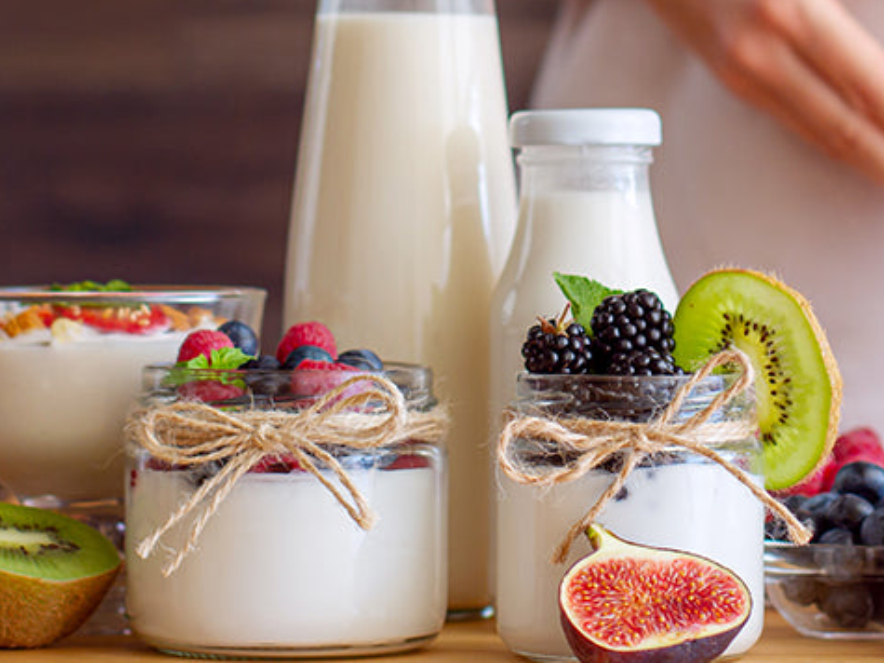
Measure how far the tall bottle of milk at pixel (408, 148) and the yogurt parfait jar at pixel (285, 513) are from each other.

6.0 inches

Please report the distance between the lens and the glass dessert bowl with yogurt at pixel (58, 377).

38.7 inches

I want to know how far the yogurt parfait jar at pixel (285, 513) is from the camera.

36.1 inches

How far from the camera would you say the tall bottle of milk at pixel (408, 148) is?

40.2 inches

